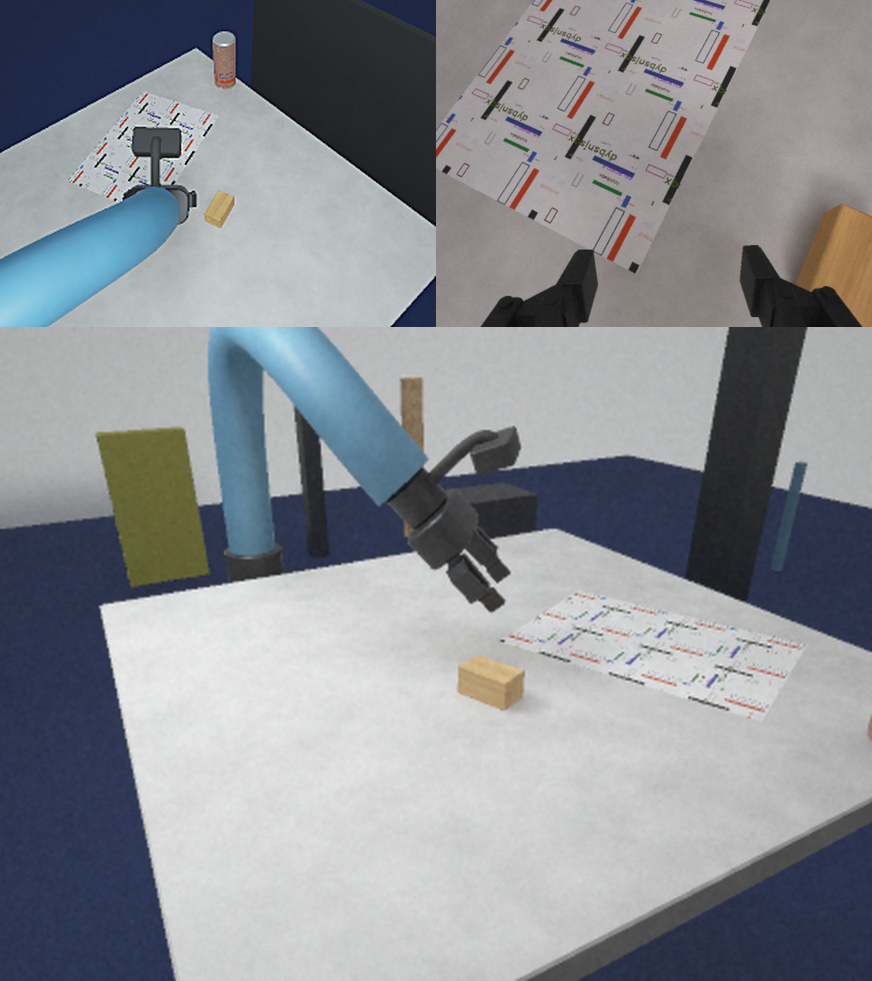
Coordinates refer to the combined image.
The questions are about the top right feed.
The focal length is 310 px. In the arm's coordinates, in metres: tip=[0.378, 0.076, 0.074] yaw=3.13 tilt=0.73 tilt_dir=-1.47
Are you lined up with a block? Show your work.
Block: pixel (851, 259)
Spot straight below the gripper: (680, 269)
Offset right in the picture: about 0.098 m
Offset up in the picture: about 0.001 m
Picture right, in the arm's axes = (cos(yaw), sin(yaw)) = (cos(3.13), sin(3.13)) = (-1.000, 0.012)
Picture up, in the arm's axes = (-sin(yaw), cos(yaw)) = (-0.012, -1.000)
Move = offset right * picture right + offset up * picture up = 0.098 * (-1.000, 0.012) + 0.001 * (-0.012, -1.000) = (-0.098, 0.000) m
Goal = tip + move = (0.378, 0.076) + (-0.098, 0.000) = (0.280, 0.076) m
Length of the move = sqrt((-0.098)^2 + 0.000^2) = 0.098 m
Lined up (within 0.02 m)? 0.098 >= 0.02, so no
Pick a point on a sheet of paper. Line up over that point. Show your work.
Sheet of paper: pixel (605, 95)
Spot straight below the gripper: (680, 269)
Offset right in the picture: about -0.058 m
Offset up in the picture: about 0.139 m
Picture right, in the arm's axes = (cos(yaw), sin(yaw)) = (cos(3.13), sin(3.13)) = (-1.000, 0.012)
Picture up, in the arm's axes = (-sin(yaw), cos(yaw)) = (-0.012, -1.000)
Move = offset right * picture right + offset up * picture up = -0.058 * (-1.000, 0.012) + 0.139 * (-0.012, -1.000) = (0.056, -0.140) m
Goal = tip + move = (0.378, 0.076) + (0.056, -0.140) = (0.434, -0.064) m
Length of the move = sqrt(0.056^2 + (-0.140)^2) = 0.151 m
Lined up to begin with (within 0.02 m)? 0.151 >= 0.02, so no
